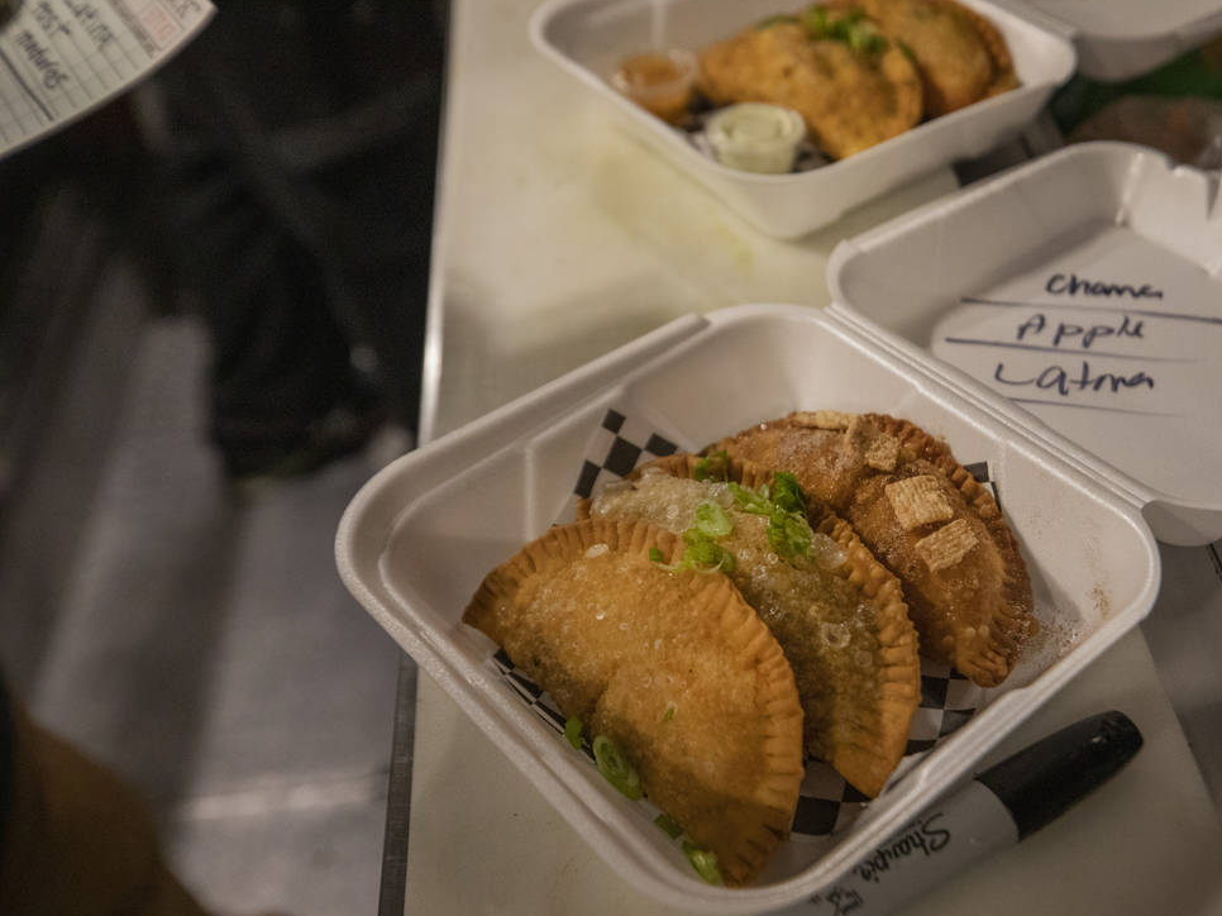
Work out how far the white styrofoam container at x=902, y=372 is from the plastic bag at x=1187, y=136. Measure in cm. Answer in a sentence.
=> Going straight from the white styrofoam container at x=902, y=372 to the plastic bag at x=1187, y=136 covers 27.2 centimeters.
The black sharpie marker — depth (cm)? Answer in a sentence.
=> Judging by eye, the black sharpie marker is 30.5 centimeters from the camera.
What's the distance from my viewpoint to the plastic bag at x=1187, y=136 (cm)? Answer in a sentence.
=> The distance between the lens and the plastic bag at x=1187, y=136 is 54.9 centimeters.
